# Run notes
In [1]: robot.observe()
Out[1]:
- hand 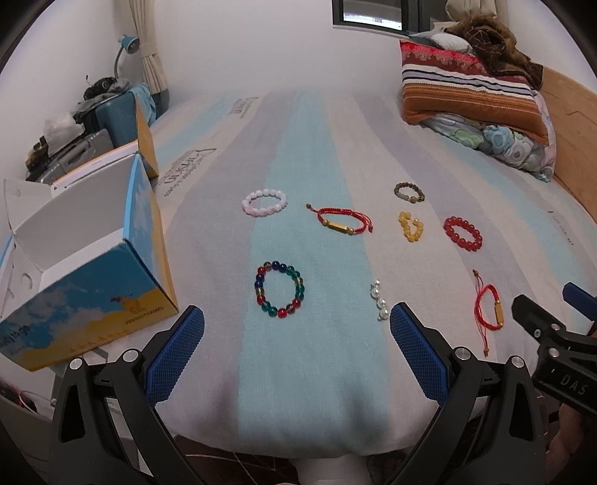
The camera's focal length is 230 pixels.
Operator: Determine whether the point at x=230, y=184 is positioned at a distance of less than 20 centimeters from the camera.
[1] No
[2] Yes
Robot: [1] No
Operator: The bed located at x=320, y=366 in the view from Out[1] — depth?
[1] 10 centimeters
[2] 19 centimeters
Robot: [2] 19 centimeters
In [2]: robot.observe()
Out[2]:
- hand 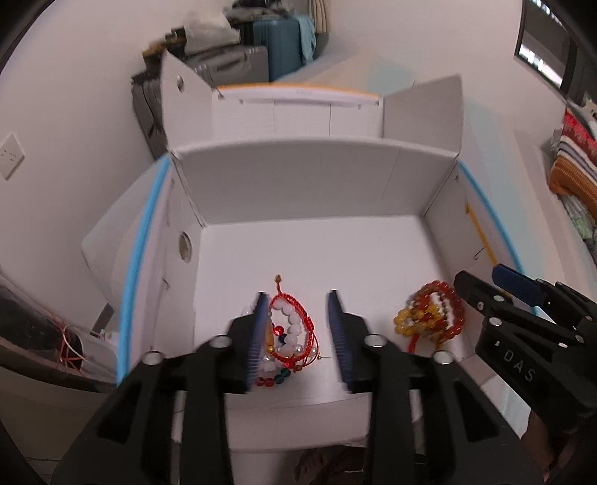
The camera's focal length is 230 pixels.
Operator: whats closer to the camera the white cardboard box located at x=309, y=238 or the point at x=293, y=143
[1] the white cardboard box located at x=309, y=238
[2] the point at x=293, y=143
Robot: [2] the point at x=293, y=143
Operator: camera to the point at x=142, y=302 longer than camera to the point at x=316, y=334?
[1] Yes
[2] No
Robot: [2] No
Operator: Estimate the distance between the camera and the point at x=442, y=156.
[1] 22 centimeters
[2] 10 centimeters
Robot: [1] 22 centimeters
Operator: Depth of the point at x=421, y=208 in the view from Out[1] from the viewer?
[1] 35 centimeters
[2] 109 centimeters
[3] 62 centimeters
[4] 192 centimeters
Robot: [1] 35 centimeters
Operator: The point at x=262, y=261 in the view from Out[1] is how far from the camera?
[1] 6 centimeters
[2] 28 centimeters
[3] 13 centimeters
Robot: [2] 28 centimeters
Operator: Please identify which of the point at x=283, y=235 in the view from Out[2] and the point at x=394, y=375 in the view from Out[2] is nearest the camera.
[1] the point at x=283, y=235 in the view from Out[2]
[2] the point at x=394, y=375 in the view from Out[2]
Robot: [2] the point at x=394, y=375 in the view from Out[2]
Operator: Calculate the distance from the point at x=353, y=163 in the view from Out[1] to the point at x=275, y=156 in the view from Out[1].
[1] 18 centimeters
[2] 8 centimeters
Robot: [1] 18 centimeters
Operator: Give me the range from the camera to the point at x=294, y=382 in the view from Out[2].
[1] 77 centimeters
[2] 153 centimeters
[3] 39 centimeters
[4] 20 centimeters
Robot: [4] 20 centimeters
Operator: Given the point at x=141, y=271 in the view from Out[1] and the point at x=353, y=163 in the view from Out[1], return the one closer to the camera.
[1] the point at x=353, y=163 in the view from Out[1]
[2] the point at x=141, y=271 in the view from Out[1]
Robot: [2] the point at x=141, y=271 in the view from Out[1]
